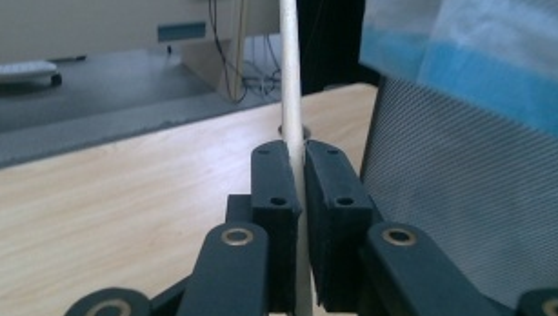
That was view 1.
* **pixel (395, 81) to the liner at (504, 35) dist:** 0.096 metres
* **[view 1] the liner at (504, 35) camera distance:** 0.195 metres
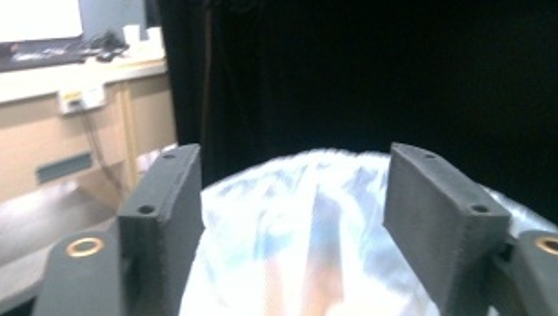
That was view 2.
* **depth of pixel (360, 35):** 1.186 metres
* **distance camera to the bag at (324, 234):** 0.316 metres
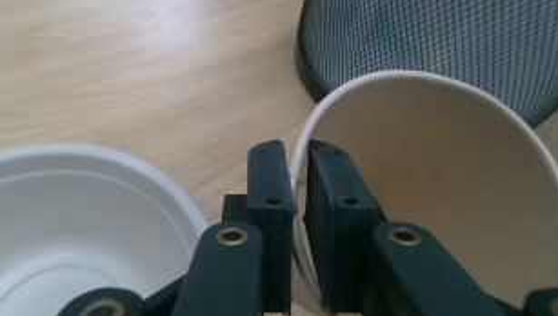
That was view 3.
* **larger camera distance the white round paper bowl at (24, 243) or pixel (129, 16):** pixel (129, 16)
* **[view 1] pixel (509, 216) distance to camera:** 0.264 metres
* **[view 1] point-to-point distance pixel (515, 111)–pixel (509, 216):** 0.093 metres
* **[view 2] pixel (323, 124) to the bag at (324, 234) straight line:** 1.081 metres
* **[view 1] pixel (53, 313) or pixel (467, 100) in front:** pixel (467, 100)
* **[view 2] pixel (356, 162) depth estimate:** 0.332 metres
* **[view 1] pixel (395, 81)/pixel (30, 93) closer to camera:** pixel (395, 81)
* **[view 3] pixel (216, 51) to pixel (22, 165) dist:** 0.175 metres
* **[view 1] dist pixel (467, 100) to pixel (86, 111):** 1.731 metres
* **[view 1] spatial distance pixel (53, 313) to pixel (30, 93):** 1.770 metres
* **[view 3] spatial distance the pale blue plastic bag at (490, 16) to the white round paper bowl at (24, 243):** 0.239 metres
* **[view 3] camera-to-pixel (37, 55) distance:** 0.253 metres
